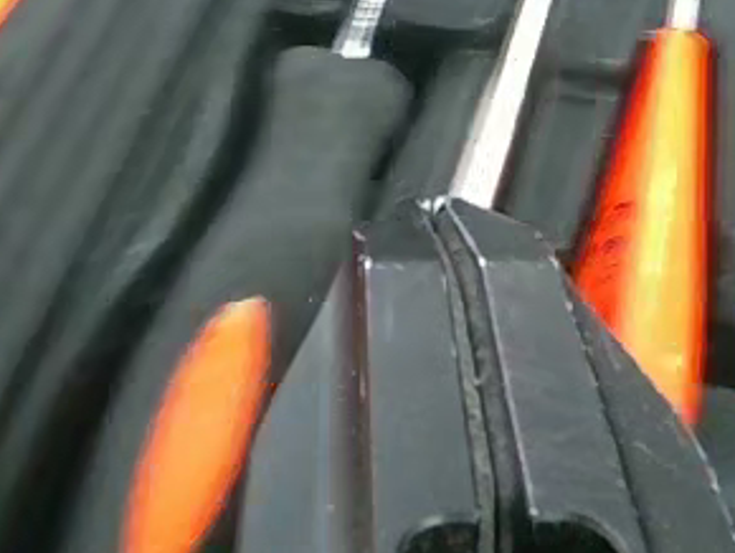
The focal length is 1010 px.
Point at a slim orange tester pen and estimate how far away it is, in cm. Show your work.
Position in the image: (647, 183)
Endpoints: (601, 173), (712, 178)
Size in pixels = √((712 − 601)² + (178 − 173)²) = 111 px
True size ≈ 1.3 cm
Distance from the camera = focal length × true size ÷ size in pixels = 1010 × 1.3 ÷ 111 = 11.8 cm
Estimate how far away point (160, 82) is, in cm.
12.4
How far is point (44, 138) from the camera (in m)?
0.120
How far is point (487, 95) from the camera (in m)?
0.127
